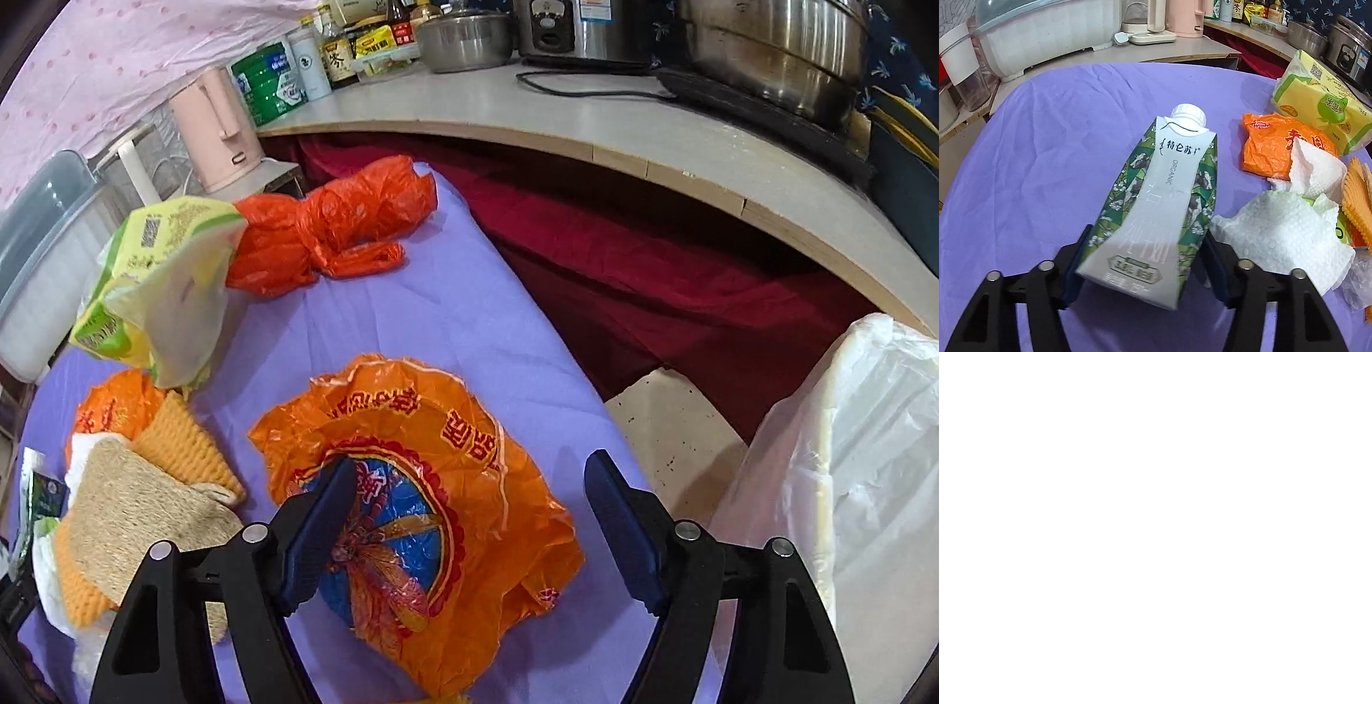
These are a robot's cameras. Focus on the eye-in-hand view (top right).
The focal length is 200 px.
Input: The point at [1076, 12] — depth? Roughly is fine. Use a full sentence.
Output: The distance from the camera to the point at [1076, 12] is 31 centimeters.
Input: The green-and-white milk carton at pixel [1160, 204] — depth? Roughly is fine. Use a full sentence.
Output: The distance from the camera to the green-and-white milk carton at pixel [1160, 204] is 10 centimeters.
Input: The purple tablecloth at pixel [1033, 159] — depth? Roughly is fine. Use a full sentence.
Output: The distance from the camera to the purple tablecloth at pixel [1033, 159] is 16 centimeters.
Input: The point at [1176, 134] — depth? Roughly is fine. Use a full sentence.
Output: The distance from the camera to the point at [1176, 134] is 13 centimeters.
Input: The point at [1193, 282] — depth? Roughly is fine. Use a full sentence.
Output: The distance from the camera to the point at [1193, 282] is 11 centimeters.
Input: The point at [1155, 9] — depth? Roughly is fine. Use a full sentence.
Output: The distance from the camera to the point at [1155, 9] is 38 centimeters.
